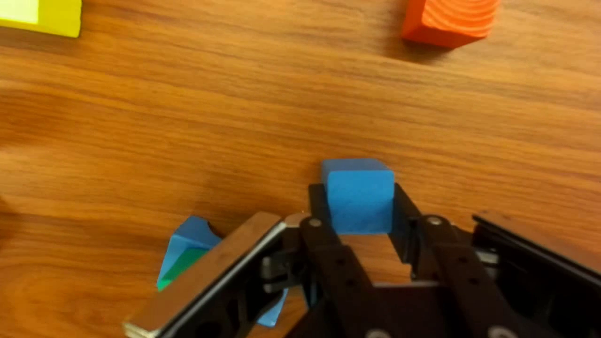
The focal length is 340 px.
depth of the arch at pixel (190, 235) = 167 millimetres.
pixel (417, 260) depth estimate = 127 millimetres.
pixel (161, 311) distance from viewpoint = 84 millimetres.
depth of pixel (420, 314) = 86 millimetres.
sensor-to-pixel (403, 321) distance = 84 millimetres.
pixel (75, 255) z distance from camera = 196 millimetres.
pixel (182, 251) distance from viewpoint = 161 millimetres.
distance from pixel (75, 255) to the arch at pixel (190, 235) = 82 millimetres.
